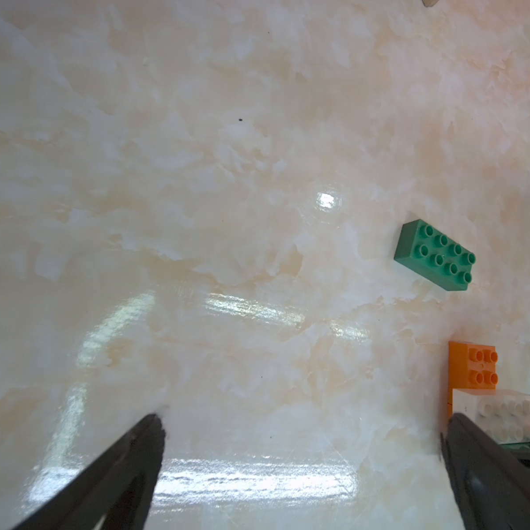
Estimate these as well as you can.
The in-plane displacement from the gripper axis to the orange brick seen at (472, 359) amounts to 13cm right and 9cm down.
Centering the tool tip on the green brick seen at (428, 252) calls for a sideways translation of 9cm right.
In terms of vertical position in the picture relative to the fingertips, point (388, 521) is further down.
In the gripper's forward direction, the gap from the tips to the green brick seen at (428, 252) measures 15cm.
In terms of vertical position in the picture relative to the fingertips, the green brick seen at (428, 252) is further up.
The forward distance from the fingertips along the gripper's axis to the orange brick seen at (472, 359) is 12cm.
